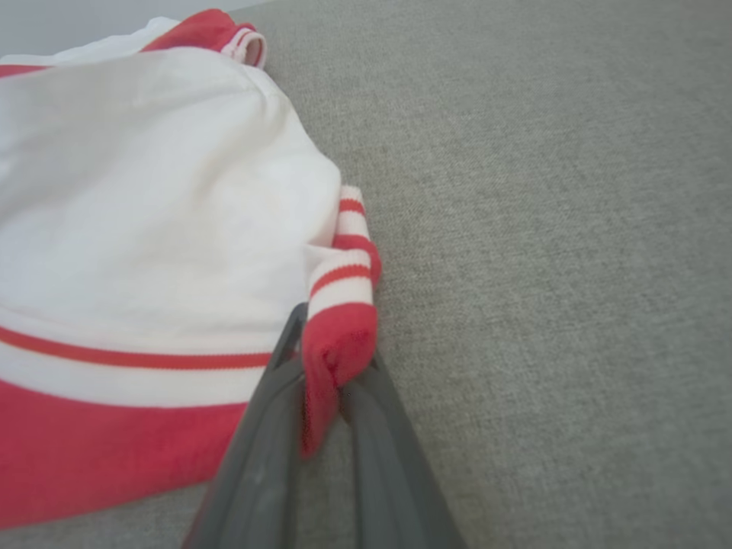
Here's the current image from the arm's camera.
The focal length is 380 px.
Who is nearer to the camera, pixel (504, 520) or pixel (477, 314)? pixel (504, 520)
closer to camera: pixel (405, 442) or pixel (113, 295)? pixel (405, 442)
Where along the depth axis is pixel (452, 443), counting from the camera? 8.6cm
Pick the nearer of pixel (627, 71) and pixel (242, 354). pixel (242, 354)
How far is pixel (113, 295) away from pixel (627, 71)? 20.3cm
